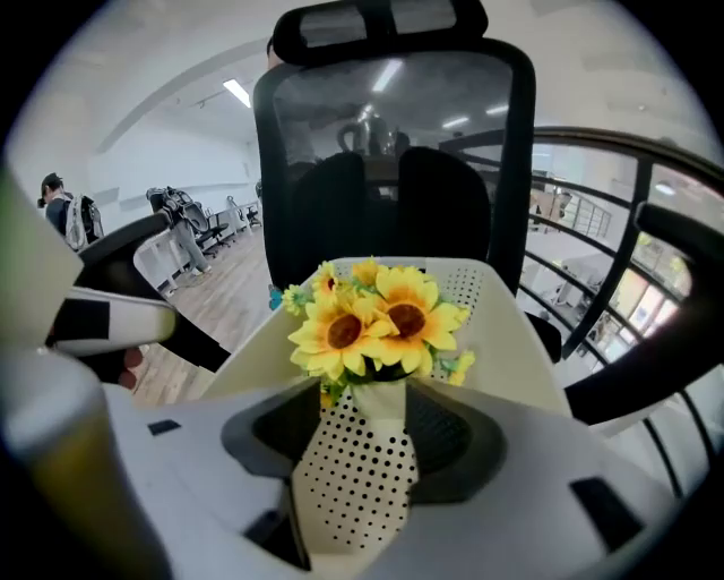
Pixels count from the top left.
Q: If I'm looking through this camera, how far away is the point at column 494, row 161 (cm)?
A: Maybe 17.8 centimeters.
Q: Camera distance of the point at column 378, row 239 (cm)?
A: The camera is 28.0 centimeters from the point at column 378, row 239.
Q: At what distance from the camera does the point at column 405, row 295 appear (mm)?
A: 132 millimeters.
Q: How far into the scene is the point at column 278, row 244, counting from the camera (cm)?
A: The point at column 278, row 244 sits about 31.6 centimeters away.
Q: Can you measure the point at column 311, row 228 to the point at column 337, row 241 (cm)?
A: Looks like 5.6 centimeters.
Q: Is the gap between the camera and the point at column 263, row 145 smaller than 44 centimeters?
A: yes
